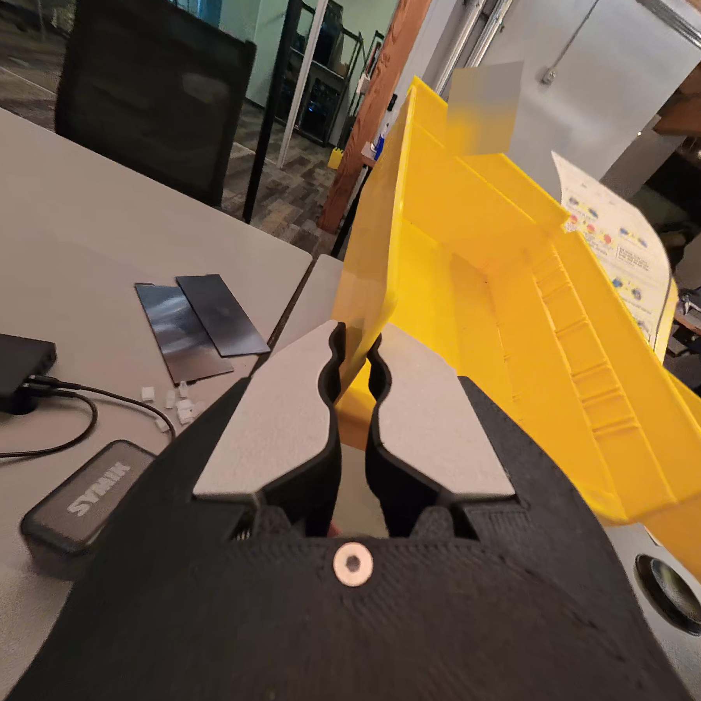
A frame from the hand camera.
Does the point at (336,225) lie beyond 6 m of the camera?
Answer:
no
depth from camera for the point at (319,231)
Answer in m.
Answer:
2.809 m.
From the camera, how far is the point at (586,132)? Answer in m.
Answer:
3.796 m.
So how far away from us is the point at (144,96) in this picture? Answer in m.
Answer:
Estimated at 0.866 m.
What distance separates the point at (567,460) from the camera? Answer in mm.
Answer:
Somewhere near 219 mm.
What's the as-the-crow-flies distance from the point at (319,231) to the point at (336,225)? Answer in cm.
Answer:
My estimate is 16.7 cm.
